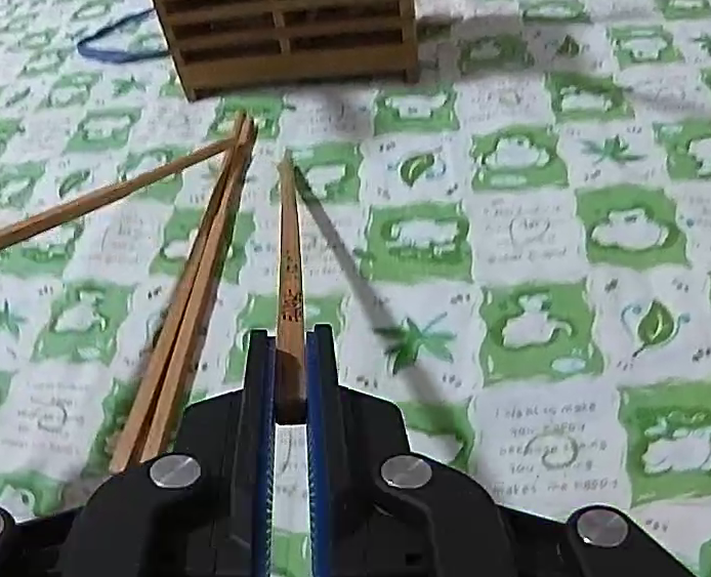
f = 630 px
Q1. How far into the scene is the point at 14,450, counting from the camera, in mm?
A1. ~217 millimetres

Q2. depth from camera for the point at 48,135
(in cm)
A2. ~35.7 centimetres

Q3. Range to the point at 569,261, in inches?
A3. ~9.5 inches

